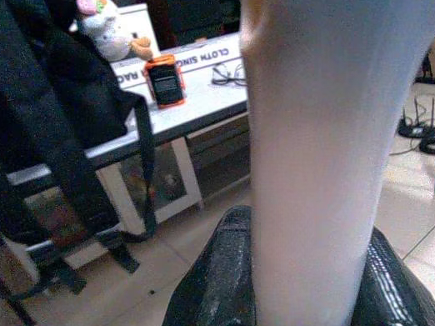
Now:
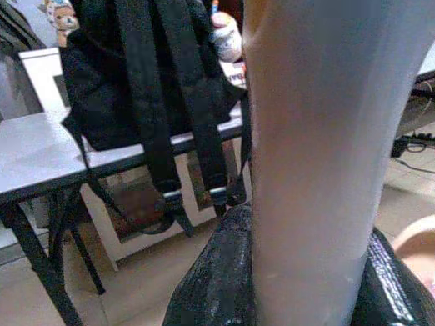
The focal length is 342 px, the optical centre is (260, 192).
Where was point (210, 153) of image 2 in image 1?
[84, 188]
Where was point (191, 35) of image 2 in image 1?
[19, 32]
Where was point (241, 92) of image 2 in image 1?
[134, 99]
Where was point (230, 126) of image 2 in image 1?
[126, 142]
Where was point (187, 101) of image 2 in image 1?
[33, 124]
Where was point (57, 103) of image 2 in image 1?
out of view
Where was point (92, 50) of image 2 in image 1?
out of view
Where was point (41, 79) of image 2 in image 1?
out of view
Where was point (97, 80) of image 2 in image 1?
out of view
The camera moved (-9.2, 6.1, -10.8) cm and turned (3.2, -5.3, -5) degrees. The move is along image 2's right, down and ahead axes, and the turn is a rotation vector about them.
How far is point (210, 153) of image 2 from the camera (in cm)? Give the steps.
Match in image 1: (84, 188)
Lens distortion: small
Without the rotation = (84, 188) rotated by (-3.2, 5.3, 5) degrees = (122, 194)
Parallax in x = 122 − 210 = -88 px
Pixels from centre = 122 − 260 = -138 px
Depth = (focal length × move right − pixels from centre × move ahead) ÷ parallax = (342 × (-9.2) − (-138) × (-10.8)) ÷ (-88) = (-3146.4 − 1490.4) ÷ (-88) = -4636.8 ÷ (-88) = 52.7 cm
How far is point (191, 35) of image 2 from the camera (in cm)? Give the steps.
Match in image 1: (19, 32)
Lens distortion: small
Without the rotation = (19, 32) rotated by (-3.2, 5.3, 5) degrees = (81, 45)
Parallax in x = 81 − 191 = -110 px
Pixels from centre = 81 − 260 = -179 px
Depth = (focal length × move right − pixels from centre × move ahead) ÷ parallax = (342 × (-9.2) − (-179) × (-10.8)) ÷ (-110) = (-3146.4 − 1933.2) ÷ (-110) = -5079.6 ÷ (-110) = 46.2 cm
